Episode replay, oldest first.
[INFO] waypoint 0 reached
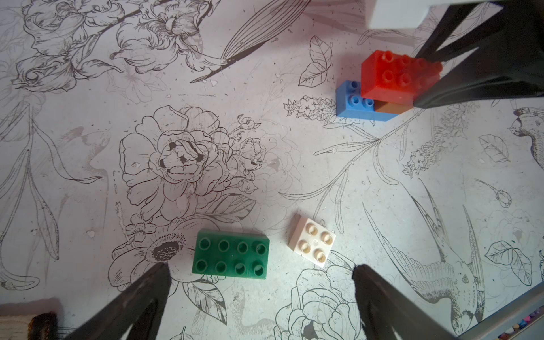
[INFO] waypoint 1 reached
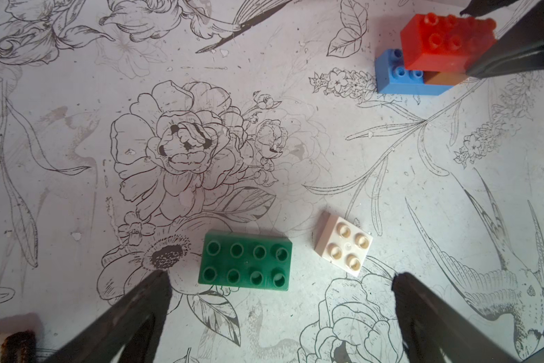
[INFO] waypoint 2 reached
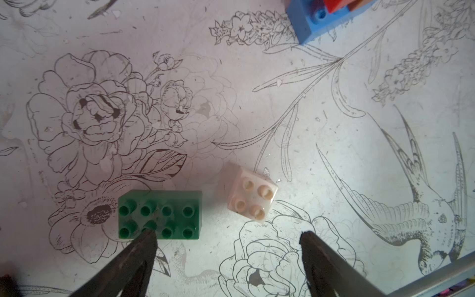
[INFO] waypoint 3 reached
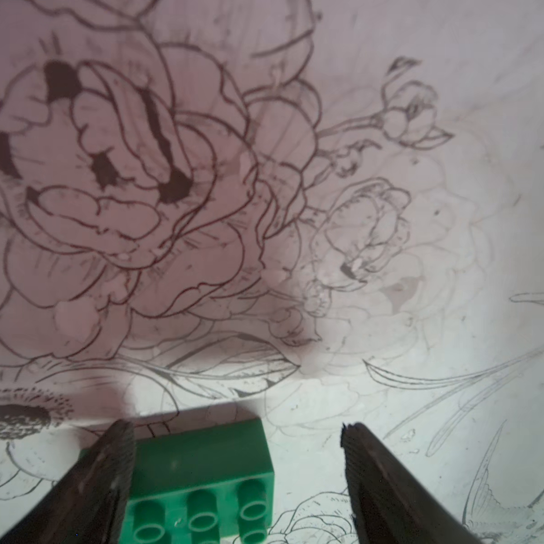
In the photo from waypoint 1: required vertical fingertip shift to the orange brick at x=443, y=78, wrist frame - 5.3 cm up
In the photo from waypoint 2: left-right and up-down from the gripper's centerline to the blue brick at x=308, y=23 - 6.0 cm to the right, then 10.9 cm up
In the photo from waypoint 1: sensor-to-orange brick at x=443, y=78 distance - 19.7 cm
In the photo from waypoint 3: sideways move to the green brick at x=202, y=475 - 1.3 cm to the left
